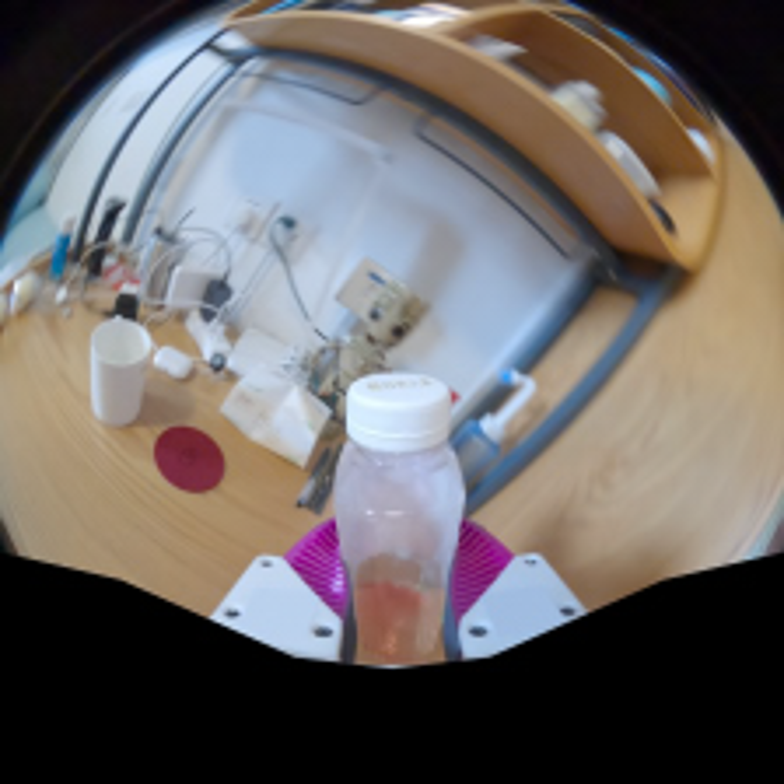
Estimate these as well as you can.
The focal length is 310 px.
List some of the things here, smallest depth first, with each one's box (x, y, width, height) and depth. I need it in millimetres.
dark red round coaster: [154, 427, 70, 67]; 271 mm
white paper packet: [220, 364, 112, 105]; 353 mm
white power adapter: [164, 266, 53, 42]; 376 mm
blue bottle: [452, 371, 84, 119]; 409 mm
white cable: [224, 248, 46, 70]; 503 mm

